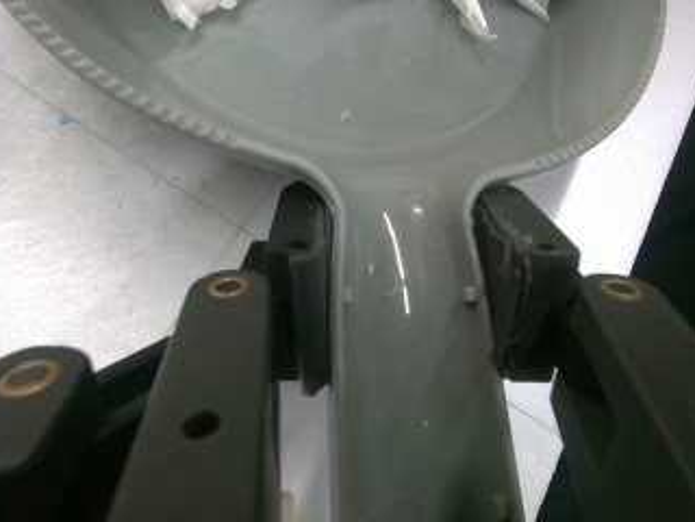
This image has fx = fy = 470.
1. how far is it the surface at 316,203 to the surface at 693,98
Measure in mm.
roughly 156mm
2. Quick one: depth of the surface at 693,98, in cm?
roughly 16.5cm
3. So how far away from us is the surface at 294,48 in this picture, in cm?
roughly 12.4cm
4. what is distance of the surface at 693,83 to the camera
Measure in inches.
roughly 6.5in
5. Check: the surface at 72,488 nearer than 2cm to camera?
no
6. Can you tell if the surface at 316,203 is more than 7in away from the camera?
no
